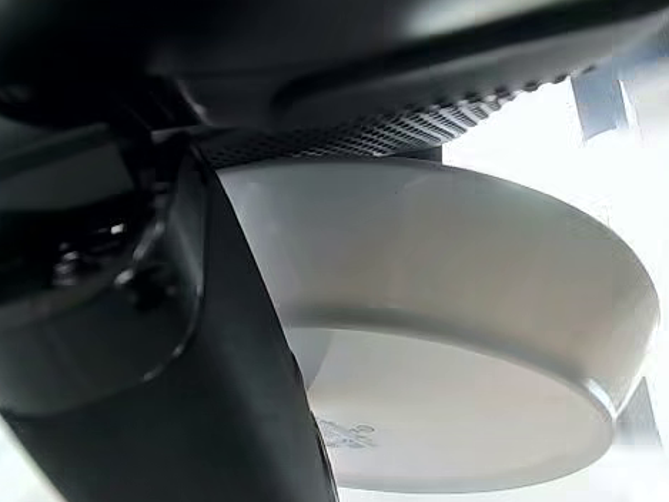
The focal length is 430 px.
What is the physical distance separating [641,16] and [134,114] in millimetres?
66

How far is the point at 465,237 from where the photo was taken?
10.4 cm

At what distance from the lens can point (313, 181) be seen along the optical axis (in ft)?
0.328

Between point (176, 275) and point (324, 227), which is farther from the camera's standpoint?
point (324, 227)

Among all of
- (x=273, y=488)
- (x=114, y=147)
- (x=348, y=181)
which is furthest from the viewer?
(x=348, y=181)

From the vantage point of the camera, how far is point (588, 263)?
117mm

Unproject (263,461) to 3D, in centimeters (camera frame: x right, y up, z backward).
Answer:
(-1.1, -3.3, -6.9)

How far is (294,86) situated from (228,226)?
0.024 m

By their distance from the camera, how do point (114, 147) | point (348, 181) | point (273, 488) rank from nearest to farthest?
point (114, 147), point (273, 488), point (348, 181)

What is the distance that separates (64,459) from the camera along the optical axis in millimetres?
56

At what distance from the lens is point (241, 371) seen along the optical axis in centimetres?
6.4

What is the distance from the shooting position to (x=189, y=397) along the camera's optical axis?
0.057m

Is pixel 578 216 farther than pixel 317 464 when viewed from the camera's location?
Yes

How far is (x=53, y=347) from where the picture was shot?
4.9 centimetres

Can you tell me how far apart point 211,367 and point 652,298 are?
0.420 feet

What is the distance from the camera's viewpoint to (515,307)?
0.351ft

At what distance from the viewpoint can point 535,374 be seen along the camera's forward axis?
10.9 centimetres

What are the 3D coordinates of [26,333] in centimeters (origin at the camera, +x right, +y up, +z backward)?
(-3.6, -1.0, -4.7)

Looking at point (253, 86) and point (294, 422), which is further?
point (294, 422)

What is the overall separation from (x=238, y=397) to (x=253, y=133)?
0.150 feet

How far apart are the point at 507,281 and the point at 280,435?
6.5 cm

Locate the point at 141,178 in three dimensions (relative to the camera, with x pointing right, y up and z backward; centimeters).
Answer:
(-2.5, 0.9, -5.2)

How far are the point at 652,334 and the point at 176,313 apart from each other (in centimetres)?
13.6
